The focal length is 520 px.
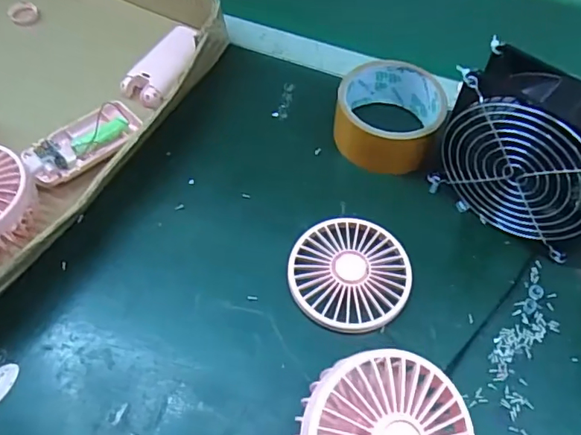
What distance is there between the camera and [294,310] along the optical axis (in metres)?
0.361

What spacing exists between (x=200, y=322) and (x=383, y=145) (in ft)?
0.662

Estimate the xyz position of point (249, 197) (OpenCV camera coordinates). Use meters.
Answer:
(-0.033, -0.016, 0.418)

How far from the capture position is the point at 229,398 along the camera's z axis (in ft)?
1.100

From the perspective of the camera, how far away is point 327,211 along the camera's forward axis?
41.5 centimetres

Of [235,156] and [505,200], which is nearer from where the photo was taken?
[505,200]

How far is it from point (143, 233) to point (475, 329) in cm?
25.6

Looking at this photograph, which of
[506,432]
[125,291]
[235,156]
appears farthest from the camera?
[235,156]

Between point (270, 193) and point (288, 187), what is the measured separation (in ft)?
0.054

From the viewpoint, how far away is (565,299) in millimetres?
372

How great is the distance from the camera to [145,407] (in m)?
0.330

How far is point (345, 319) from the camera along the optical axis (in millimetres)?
355

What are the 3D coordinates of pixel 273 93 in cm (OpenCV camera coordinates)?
(-1.6, -11.6, 48.3)

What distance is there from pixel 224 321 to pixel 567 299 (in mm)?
246

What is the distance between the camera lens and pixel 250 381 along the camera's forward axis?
340 millimetres

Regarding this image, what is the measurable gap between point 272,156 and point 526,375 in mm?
254

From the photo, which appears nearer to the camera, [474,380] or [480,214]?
[474,380]

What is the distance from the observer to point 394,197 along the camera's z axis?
425mm

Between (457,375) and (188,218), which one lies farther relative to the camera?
(188,218)

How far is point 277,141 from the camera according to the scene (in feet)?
1.486

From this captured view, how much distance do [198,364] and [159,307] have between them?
0.052m

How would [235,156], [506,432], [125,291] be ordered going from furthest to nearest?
[235,156]
[125,291]
[506,432]

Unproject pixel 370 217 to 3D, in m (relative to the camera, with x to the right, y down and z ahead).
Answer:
(0.064, 0.000, 0.415)
